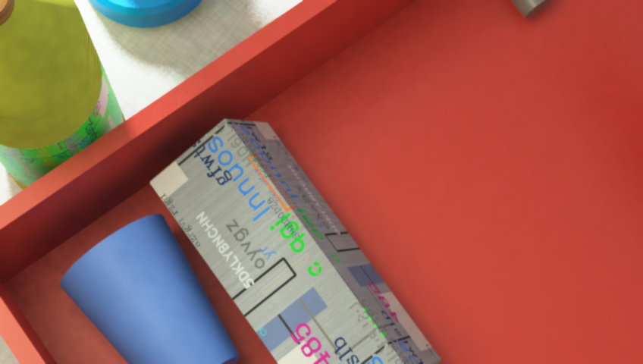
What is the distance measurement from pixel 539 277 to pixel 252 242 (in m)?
0.209

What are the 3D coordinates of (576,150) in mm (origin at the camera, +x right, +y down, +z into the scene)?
(176, -22, 1216)

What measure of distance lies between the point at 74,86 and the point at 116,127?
99 millimetres

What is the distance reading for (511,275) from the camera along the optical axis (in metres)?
1.195

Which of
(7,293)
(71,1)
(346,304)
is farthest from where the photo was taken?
(7,293)

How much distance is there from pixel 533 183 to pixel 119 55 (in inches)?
11.90

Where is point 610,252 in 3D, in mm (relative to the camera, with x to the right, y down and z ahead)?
(196, 48, 1199)

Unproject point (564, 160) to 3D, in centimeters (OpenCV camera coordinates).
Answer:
(16.8, -1.5, 121.4)

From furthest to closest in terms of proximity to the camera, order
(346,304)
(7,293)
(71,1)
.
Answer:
1. (7,293)
2. (346,304)
3. (71,1)

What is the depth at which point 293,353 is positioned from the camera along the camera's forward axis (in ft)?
3.631

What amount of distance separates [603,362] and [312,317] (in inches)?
8.38

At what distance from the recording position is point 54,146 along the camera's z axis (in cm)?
106.6

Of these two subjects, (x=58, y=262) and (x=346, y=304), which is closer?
(x=346, y=304)

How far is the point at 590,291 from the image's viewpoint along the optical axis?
3.913 feet

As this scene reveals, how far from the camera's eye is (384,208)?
120.7 centimetres

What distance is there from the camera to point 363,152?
1.216m

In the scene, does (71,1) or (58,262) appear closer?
(71,1)

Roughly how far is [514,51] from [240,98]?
0.201 meters

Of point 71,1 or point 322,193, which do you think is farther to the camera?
point 322,193

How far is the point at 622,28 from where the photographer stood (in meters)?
1.236

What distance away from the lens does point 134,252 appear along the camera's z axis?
1120mm

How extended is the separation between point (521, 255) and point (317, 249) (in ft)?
0.555

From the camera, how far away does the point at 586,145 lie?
121.6 cm
